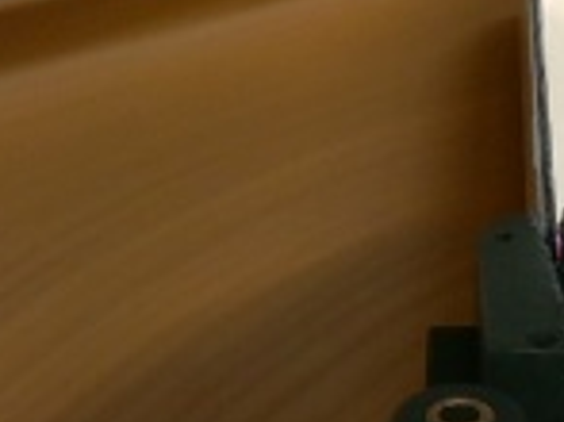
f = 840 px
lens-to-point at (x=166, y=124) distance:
14.8 cm
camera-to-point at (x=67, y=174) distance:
14.2 cm
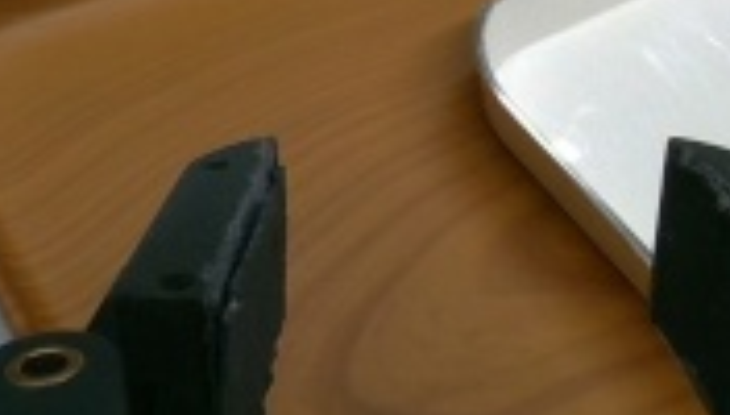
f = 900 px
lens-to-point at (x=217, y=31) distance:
22.6 cm
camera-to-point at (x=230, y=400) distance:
7.7 cm
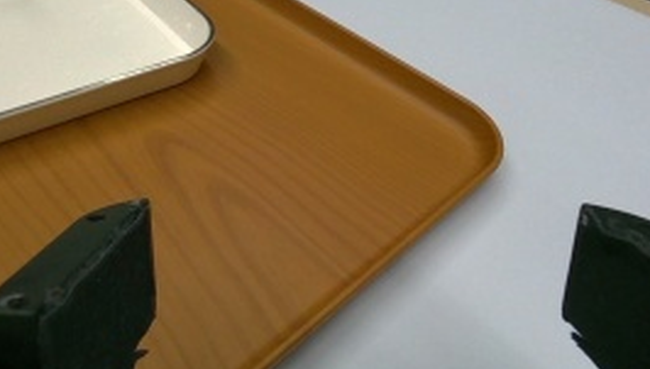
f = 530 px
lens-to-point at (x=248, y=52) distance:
28.1 cm
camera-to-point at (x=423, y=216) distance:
21.7 cm
